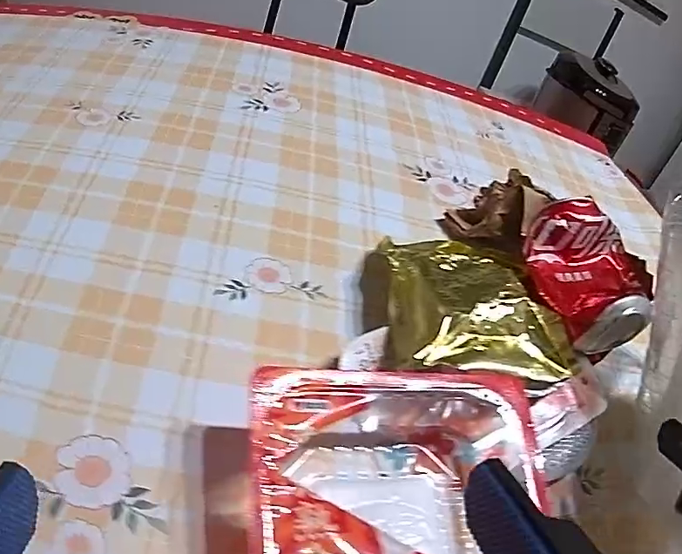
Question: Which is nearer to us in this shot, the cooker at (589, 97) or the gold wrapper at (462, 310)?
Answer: Comparing the cooker at (589, 97) with the gold wrapper at (462, 310), the nearer to the camera is the gold wrapper.

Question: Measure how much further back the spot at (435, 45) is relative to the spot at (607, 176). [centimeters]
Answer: Seen from the camera, the spot at (435, 45) lies further off than the spot at (607, 176) by about 81.8 centimeters.

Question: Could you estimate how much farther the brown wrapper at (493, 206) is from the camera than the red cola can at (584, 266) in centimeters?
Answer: The front-to-back separation from the red cola can at (584, 266) back to the brown wrapper at (493, 206) is 6.3 centimeters.

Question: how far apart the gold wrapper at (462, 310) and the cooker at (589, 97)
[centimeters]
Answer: The segment joining the gold wrapper at (462, 310) and the cooker at (589, 97) has a length of 119.2 centimeters.

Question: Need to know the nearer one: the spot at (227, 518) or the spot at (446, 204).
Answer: Of the spot at (227, 518) and the spot at (446, 204), the shallower in depth is the spot at (227, 518).

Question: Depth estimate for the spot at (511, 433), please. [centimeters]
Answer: The scene depth at the spot at (511, 433) is 24.8 centimeters.

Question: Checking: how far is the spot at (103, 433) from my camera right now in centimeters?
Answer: The range from the camera to the spot at (103, 433) is 23.6 centimeters.

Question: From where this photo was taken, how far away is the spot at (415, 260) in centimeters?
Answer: Measured from the camera, the spot at (415, 260) is 33.5 centimeters away.

